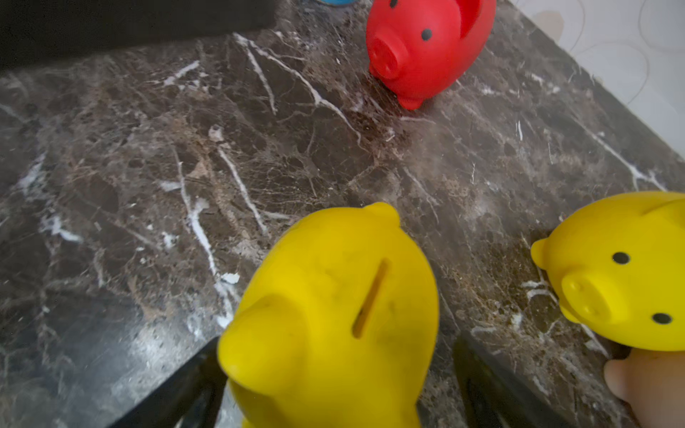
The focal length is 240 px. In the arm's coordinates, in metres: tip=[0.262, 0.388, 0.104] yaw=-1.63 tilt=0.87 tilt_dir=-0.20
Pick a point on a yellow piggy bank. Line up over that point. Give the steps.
Yellow piggy bank: at (612, 254)
Going straight down, the gripper lands at: (321, 336)
Gap right in the image ≈ 0.186 m
Gap up in the image ≈ 0.049 m
Image right, in the arm's axes = (cos(yaw), sin(yaw)) = (cos(-1.63), sin(-1.63)) = (-0.059, -0.998)
Image up, in the arm's axes = (-sin(yaw), cos(yaw)) = (0.998, -0.059)
Move = gap right × image right + gap up × image up = 0.186 × (-0.059, -0.998) + 0.049 × (0.998, -0.059) = (0.038, -0.189) m
Goal = tip + move = (0.262, 0.388) + (0.038, -0.189) = (0.300, 0.199) m
Distance to move = √(0.038² + (-0.189)²) = 0.193 m
Lined up to begin with (within 0.02 m)? 0.193 ≥ 0.02, so no
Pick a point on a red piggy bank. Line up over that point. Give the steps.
Red piggy bank: at (426, 37)
Going straight down, the gripper lands at: (321, 336)
Gap right in the image ≈ 0.065 m
Gap up in the image ≈ 0.199 m
Image right, in the arm's axes = (cos(yaw), sin(yaw)) = (cos(-1.63), sin(-1.63)) = (-0.059, -0.998)
Image up, in the arm's axes = (-sin(yaw), cos(yaw)) = (0.998, -0.059)
Move = gap right × image right + gap up × image up = 0.065 × (-0.059, -0.998) + 0.199 × (0.998, -0.059) = (0.195, -0.077) m
Goal = tip + move = (0.262, 0.388) + (0.195, -0.077) = (0.457, 0.311) m
Distance to move = √(0.195² + (-0.077)²) = 0.210 m
Lined up to begin with (within 0.02 m)? 0.210 ≥ 0.02, so no
